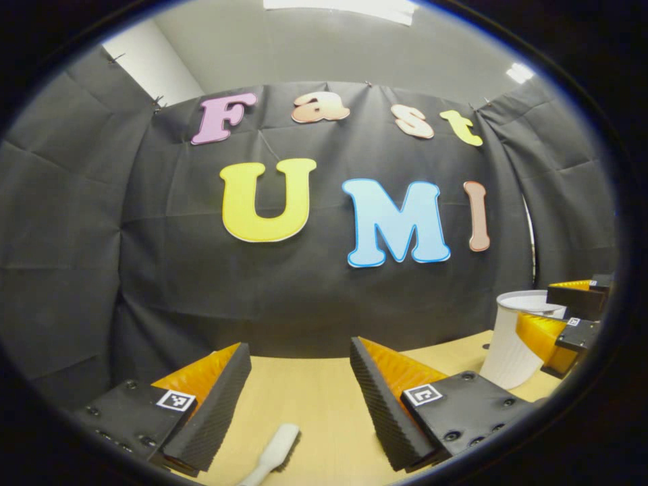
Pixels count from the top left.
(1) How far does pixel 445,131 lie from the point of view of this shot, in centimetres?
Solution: 88.6 cm
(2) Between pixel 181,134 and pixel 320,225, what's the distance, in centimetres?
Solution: 81.5 cm
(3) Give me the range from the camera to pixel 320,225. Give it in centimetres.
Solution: 73.8 cm
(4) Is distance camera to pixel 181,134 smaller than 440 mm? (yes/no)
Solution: no
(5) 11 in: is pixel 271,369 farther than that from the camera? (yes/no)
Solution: yes
